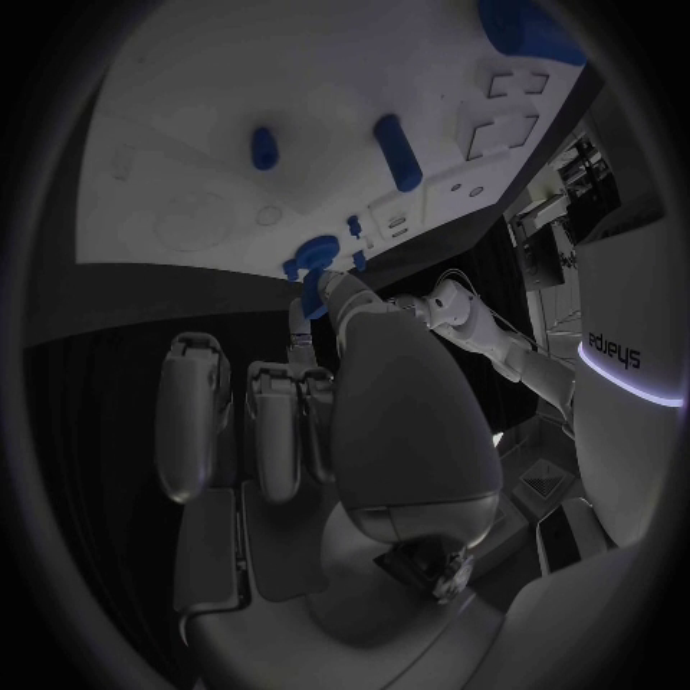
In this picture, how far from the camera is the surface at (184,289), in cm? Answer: around 18.5 centimetres
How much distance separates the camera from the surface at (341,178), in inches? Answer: around 4.8 inches
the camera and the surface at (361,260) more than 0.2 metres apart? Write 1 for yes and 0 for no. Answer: 1
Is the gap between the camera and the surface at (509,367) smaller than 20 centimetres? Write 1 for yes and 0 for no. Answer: 0
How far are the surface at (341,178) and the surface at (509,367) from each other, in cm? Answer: around 60.4 centimetres
